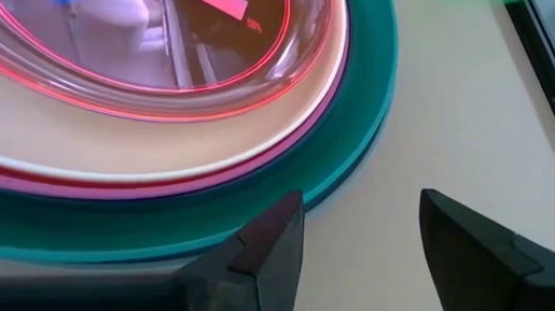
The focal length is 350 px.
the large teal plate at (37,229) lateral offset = Left by 10 centimetres.
